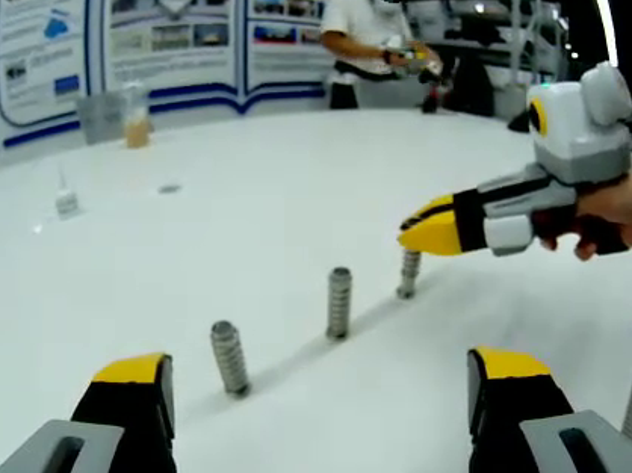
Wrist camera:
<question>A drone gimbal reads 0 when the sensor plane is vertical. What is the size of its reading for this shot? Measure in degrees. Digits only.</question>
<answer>30</answer>
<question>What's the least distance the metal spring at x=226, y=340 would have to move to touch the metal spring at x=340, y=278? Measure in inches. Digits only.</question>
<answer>3</answer>
